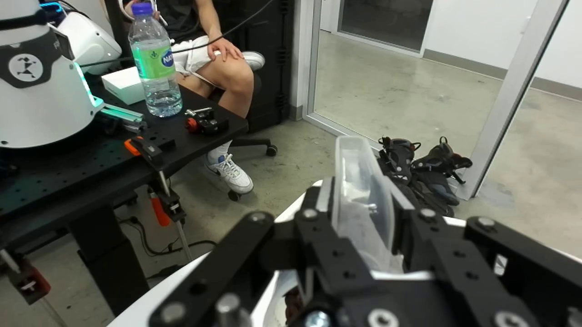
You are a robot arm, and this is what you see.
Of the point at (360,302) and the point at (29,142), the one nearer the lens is the point at (360,302).
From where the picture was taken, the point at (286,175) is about 1897mm away.
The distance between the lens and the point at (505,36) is 3090mm.
